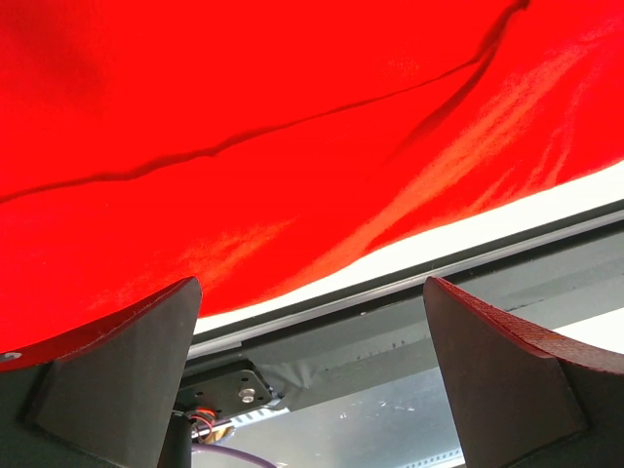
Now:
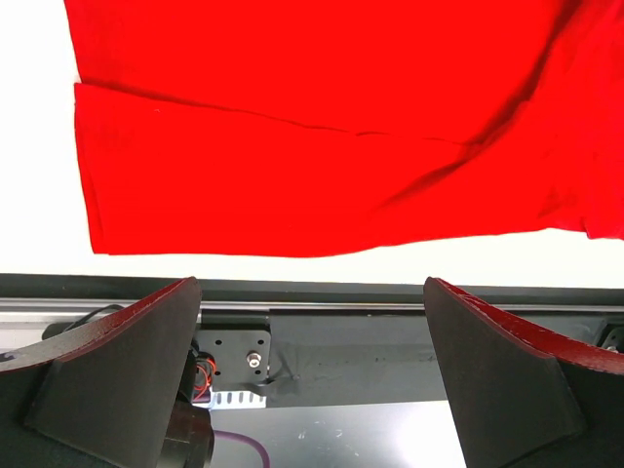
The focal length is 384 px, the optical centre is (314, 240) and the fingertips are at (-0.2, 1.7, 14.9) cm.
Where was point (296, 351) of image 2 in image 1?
[293, 368]
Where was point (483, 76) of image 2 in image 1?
out of view
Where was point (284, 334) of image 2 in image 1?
[269, 360]
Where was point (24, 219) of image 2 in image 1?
out of view
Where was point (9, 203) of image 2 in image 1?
out of view
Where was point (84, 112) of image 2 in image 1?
out of view
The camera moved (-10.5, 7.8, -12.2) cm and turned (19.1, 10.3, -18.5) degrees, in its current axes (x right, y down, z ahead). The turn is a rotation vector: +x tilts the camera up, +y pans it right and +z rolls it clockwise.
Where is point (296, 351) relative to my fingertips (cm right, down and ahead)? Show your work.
Same point in image 1: (293, 368)
Lens distortion: small
Corrected for the turn = (293, 368) rotated by (-19.1, -10.3, 18.5) degrees = (138, 512)
Shift in y = 512 − 351 = 161 px
Pixels from centre = 512 − 240 = 272 px
Depth = (focal length × move down − pixels from centre × move ahead) ÷ shift = (384 × 7.8 − 272 × (-12.2)) ÷ 161 = (2995.2 − (-3318.4)) ÷ 161 = 6313.6 ÷ 161 = 39.2 cm
Right of the camera = (x − centre x) × depth ÷ focal length = (296 − 314) × 39.2 ÷ 384 = -1.8 cm
Down from the camera = (y − centre y) × depth ÷ focal length = (351 − 240) × 39.2 ÷ 384 = 11.3 cm
From the fingertips = (right, down, depth) − fingertips = (-1.8, 11.3, 39.2) − (-0.2, 1.7, 14.9) = (-1.6, 9.6, 24.3) cm
Between the fingers? no
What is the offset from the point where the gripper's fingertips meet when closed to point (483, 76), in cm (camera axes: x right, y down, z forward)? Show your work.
Same point in image 1: out of view, so can't triangulate
Depth ≈ 29.7 cm
Right of the camera ≈ 13.2 cm
Down from the camera ≈ -12.8 cm
From the fingertips = (right, down, depth) − fingertips = (13.2, -12.8, 29.7) − (-0.2, 1.7, 14.9) = (13.4, -14.5, 14.8) cm
Between the fingers? no
